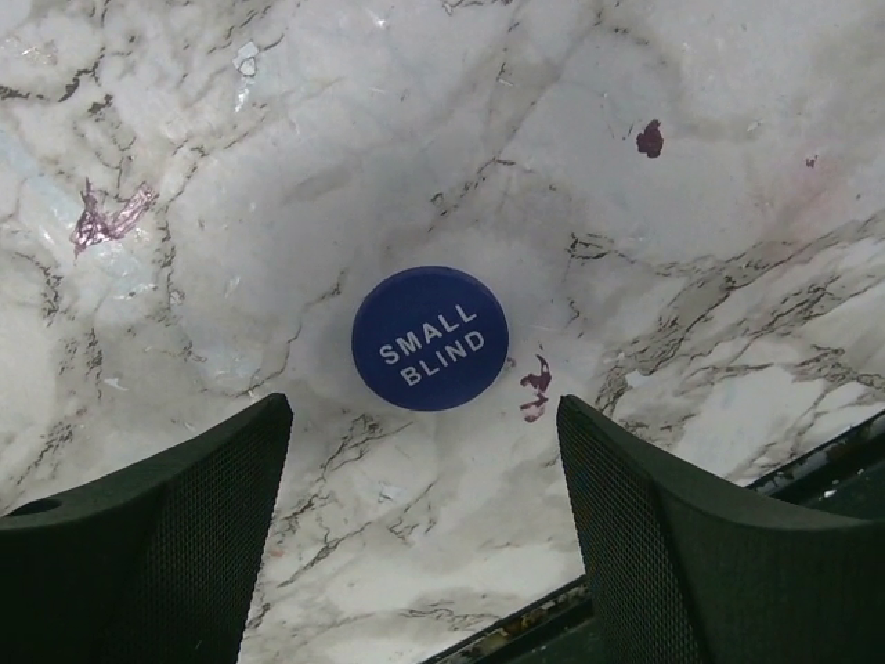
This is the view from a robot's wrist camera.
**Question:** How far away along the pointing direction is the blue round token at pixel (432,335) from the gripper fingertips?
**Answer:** 2.5 cm.

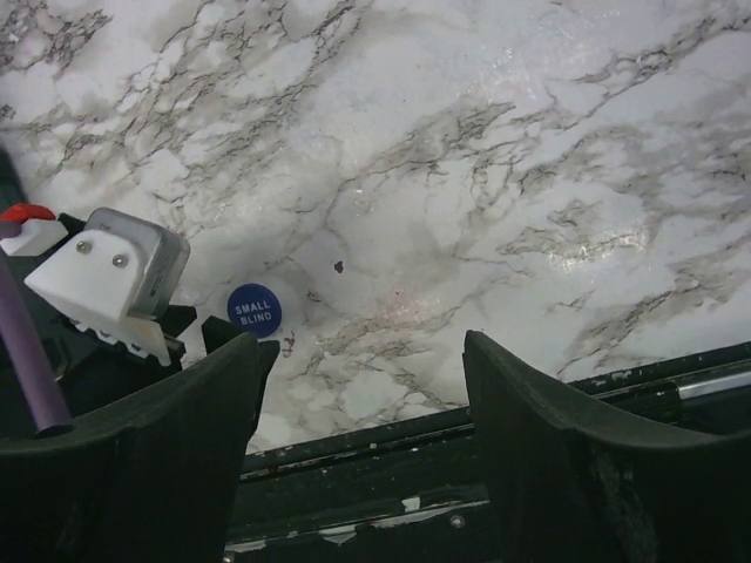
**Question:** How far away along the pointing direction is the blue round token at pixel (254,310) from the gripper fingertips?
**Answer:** 15.1 cm.

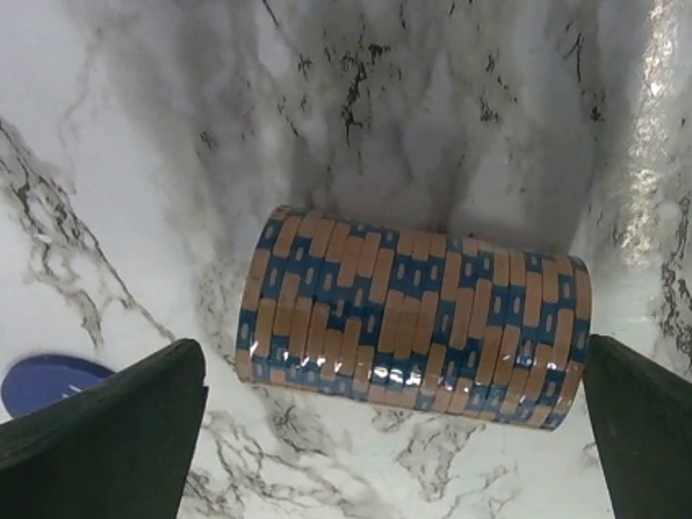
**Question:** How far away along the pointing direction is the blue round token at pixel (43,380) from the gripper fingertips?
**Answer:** 2.0 cm.

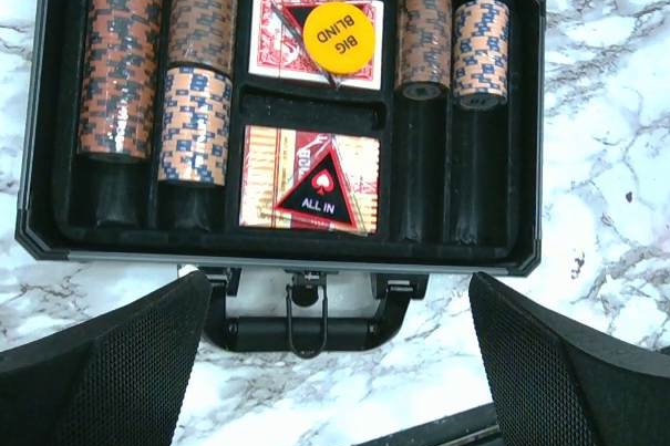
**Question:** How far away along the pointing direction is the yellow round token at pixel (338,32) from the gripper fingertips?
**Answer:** 20.0 cm.

